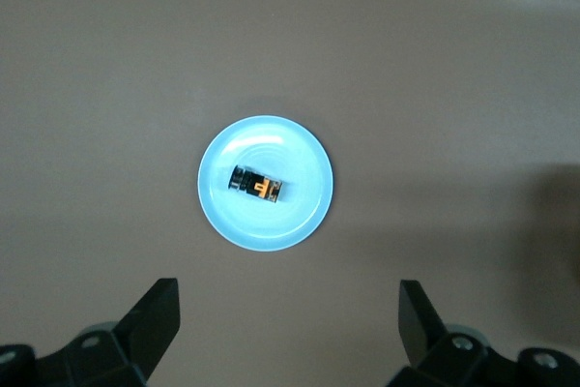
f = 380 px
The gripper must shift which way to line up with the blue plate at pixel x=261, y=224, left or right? left
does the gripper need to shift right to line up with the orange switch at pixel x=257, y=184 no
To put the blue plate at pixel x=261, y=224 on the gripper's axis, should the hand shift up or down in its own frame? down
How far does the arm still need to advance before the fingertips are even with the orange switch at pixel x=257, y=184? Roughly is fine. roughly 33 cm
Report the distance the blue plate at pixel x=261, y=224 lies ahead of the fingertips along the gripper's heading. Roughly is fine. roughly 36 cm
